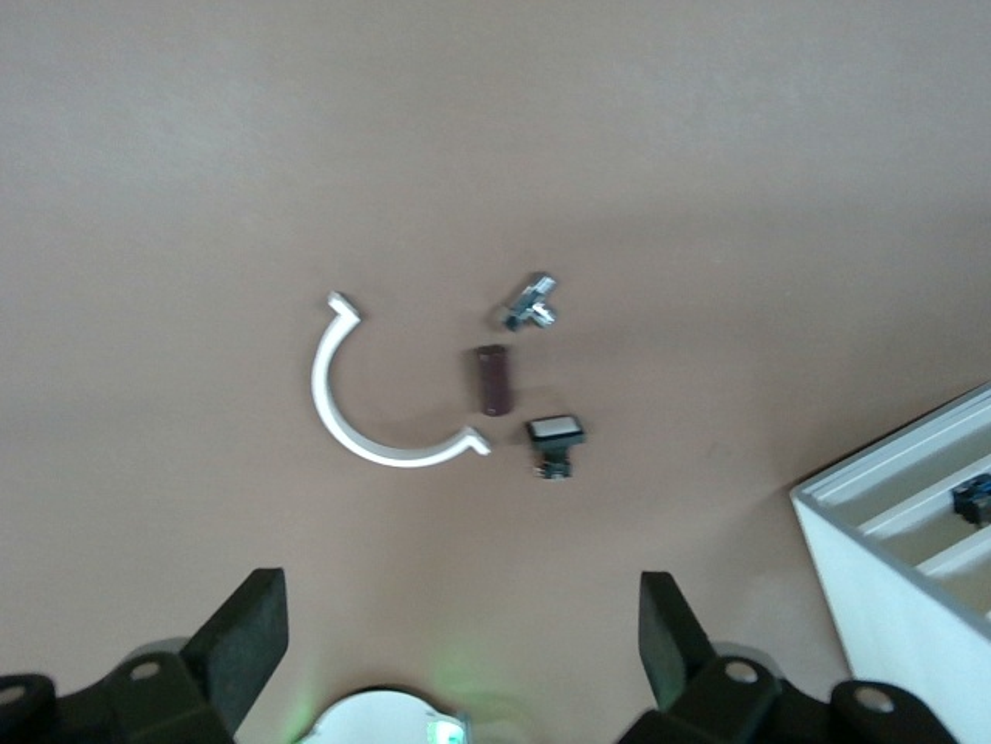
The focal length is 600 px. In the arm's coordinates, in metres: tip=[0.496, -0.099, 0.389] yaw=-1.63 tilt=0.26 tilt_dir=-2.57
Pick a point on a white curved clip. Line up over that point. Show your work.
White curved clip: pixel (466, 440)
Spot straight below the gripper: (420, 322)
Offset right in the image ≈ 0.037 m
Offset up in the image ≈ -0.112 m
Image right, in the arm's axes = (cos(yaw), sin(yaw)) = (cos(-1.63), sin(-1.63)) = (-0.059, -0.998)
Image up, in the arm's axes = (-sin(yaw), cos(yaw)) = (0.998, -0.059)
Move = offset right · image right + offset up · image up = 0.037 · (-0.059, -0.998) + (-0.112) · (0.998, -0.059) = (-0.114, -0.030) m
Goal = tip + move = (0.496, -0.099) + (-0.114, -0.030) = (0.382, -0.129) m
Distance to move = √((-0.114)² + (-0.030)²) = 0.118 m
Already lined up (within 0.02 m)? 0.118 ≥ 0.02, so no
